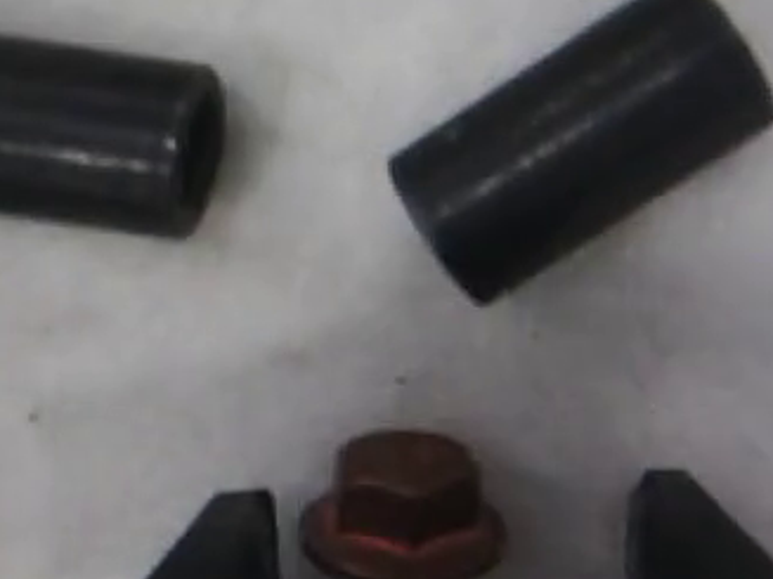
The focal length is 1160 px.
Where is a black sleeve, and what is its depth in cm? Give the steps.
Pixel: (589, 138)
Opposite edges: (426, 238), (742, 35)
Apparent span = √((742 − 426)² + (238 − 35)²) = 376 px
True span ≈ 3.5 cm
Distance = focal length × true span / apparent span = 1160 × 3.5 / 376 = 10.8 cm
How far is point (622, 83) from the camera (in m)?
0.108
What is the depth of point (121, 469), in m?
0.127
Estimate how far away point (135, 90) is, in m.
0.110
